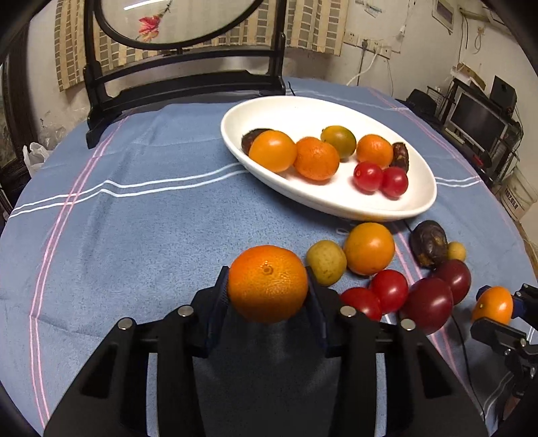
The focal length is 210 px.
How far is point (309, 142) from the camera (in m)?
0.16
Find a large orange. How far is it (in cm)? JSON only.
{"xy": [268, 281], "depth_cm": 9.3}
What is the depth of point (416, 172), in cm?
20.3
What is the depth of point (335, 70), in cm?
85.1
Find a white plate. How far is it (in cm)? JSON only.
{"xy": [299, 117], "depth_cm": 27.3}
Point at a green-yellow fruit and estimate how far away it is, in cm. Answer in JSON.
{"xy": [325, 257], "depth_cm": 11.9}
